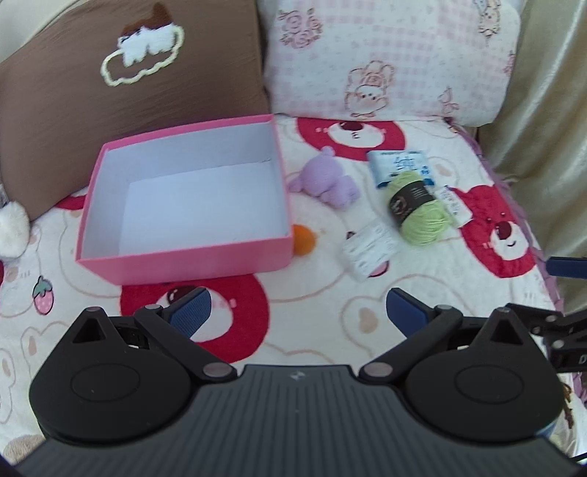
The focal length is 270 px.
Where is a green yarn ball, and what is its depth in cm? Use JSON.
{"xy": [422, 210], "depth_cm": 36.5}
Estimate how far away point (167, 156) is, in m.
0.410
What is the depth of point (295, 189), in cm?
44.2
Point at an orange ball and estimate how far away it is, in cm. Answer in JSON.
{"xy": [303, 239], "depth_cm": 38.5}
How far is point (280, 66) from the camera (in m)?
0.431
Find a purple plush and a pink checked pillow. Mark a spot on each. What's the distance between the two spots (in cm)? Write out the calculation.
Purple plush: pixel (330, 182), depth ≈ 42.2 cm
Pink checked pillow: pixel (385, 59), depth ≈ 43.2 cm
Offset across the image ≈ 27.5 cm
Depth offset = 43.2 − 42.2 = 1.0 cm
Straight-line distance = √(offset across the image² + depth offset²) = √(27.5² + 1.0²) = 27.5 cm
